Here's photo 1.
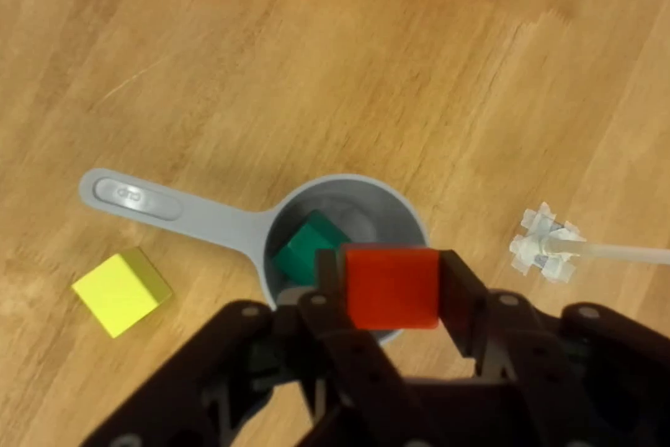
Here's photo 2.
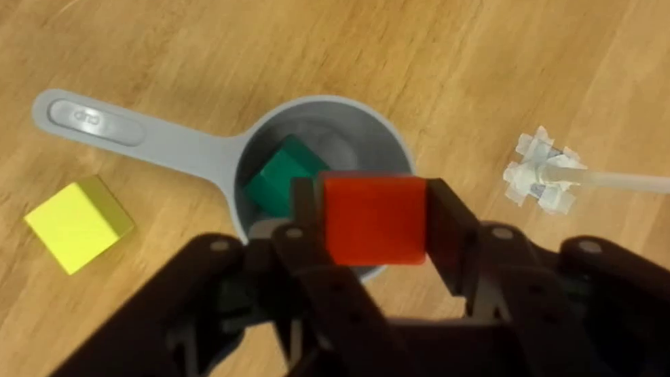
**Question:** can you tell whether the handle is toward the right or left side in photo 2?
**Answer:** left

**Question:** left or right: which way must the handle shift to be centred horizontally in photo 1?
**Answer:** right

